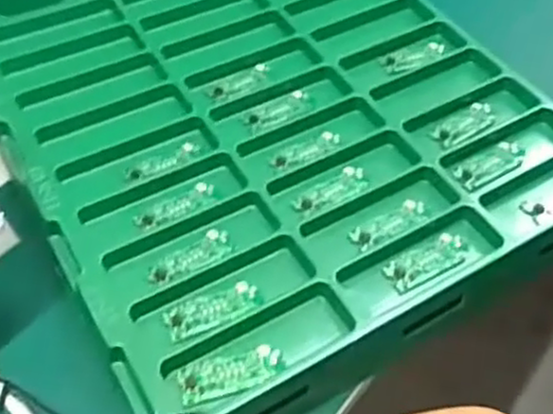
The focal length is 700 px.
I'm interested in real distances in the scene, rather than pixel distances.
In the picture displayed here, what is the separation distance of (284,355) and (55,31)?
1.121ft

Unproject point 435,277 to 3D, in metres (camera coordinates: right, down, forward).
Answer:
(0.100, 0.044, 0.444)

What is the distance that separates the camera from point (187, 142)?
1.699ft

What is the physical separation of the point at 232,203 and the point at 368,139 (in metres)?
0.12

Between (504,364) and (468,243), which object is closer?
(468,243)

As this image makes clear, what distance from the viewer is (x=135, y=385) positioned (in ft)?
1.28

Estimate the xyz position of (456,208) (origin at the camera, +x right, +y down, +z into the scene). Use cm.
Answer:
(12.1, 0.1, 46.9)

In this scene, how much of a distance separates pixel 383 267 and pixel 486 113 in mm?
171

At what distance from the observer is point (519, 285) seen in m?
0.48

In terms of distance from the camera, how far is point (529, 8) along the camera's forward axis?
3.453ft

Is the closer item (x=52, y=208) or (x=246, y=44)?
(x=52, y=208)

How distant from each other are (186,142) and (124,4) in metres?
0.17

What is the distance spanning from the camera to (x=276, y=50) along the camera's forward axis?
0.58 meters

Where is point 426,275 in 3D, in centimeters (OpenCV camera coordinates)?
(9.5, 4.3, 44.6)

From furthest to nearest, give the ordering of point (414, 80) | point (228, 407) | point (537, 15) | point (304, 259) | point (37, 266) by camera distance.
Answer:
point (537, 15) → point (414, 80) → point (37, 266) → point (304, 259) → point (228, 407)

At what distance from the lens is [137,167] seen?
0.50 metres

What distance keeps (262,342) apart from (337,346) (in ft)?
0.14

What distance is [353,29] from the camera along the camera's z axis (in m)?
0.59

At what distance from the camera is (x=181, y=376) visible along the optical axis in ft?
1.31

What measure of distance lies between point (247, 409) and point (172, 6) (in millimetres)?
365

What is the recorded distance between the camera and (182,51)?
56.7cm

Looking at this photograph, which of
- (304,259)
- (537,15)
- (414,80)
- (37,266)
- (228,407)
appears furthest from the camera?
(537,15)
